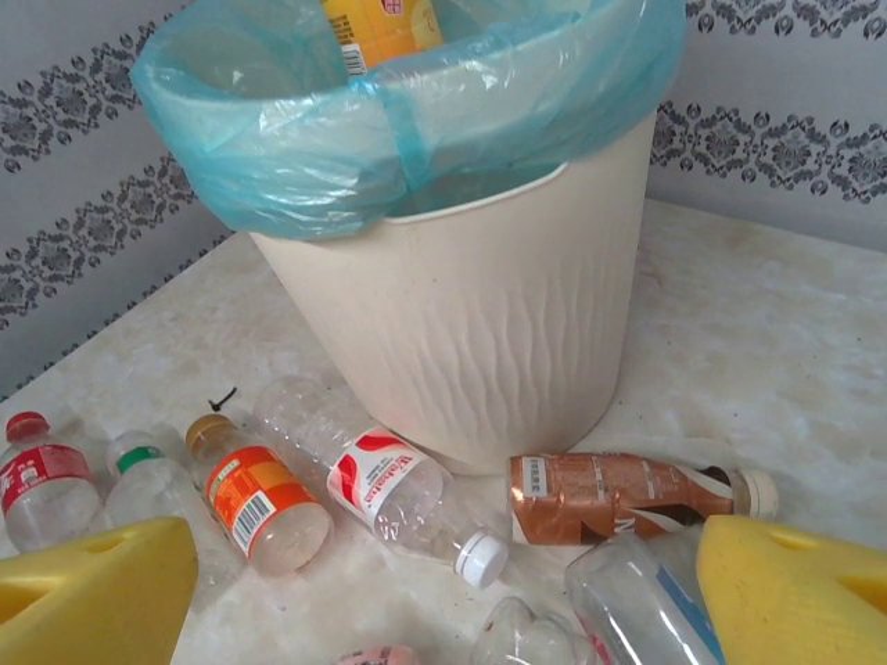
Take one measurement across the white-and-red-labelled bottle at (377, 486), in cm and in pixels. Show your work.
Physical span ~ 5.8 cm
Endpoints: (353, 513), (414, 447)
Apparent span = sqrt((414 - 353)**2 + (513 - 447)**2) = 90 px
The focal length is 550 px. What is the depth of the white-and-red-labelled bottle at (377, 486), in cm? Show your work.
Distance = focal length * physical span / apparent span = 550 * 5.8 / 90 = 35.4 cm
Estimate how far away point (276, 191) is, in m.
0.217
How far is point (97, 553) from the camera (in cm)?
7.7
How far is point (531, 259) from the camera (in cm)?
25.2
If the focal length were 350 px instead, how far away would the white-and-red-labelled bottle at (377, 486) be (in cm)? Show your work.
Distance = focal length * physical span / apparent span = 350 * 5.8 / 90 = 22.6 cm
